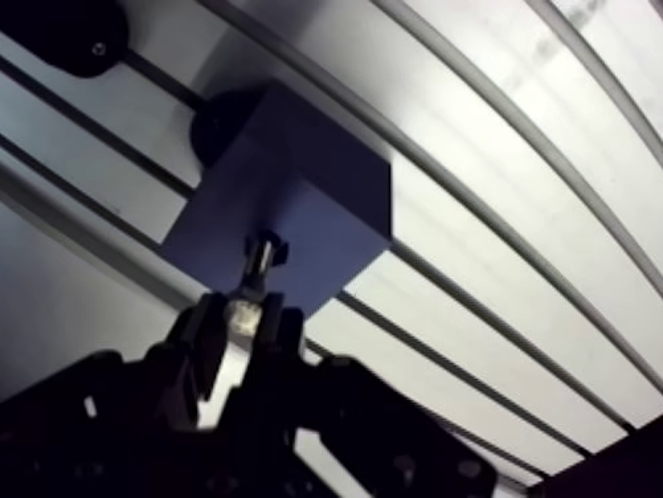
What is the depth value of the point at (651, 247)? 26.9cm from the camera.
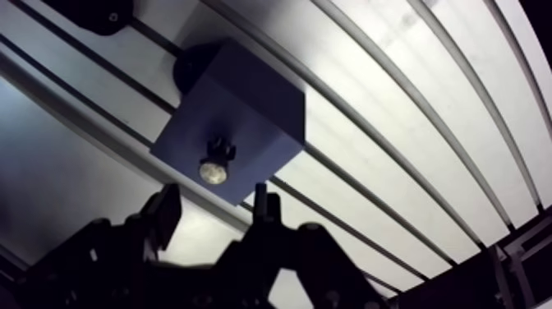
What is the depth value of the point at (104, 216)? 35.3cm from the camera.
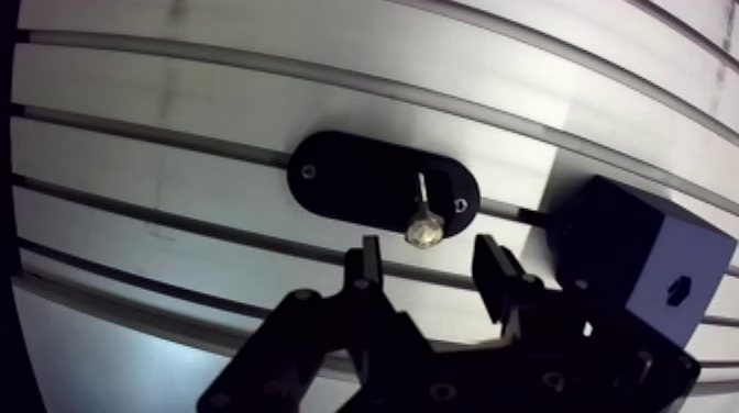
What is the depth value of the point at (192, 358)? 25.6cm from the camera.
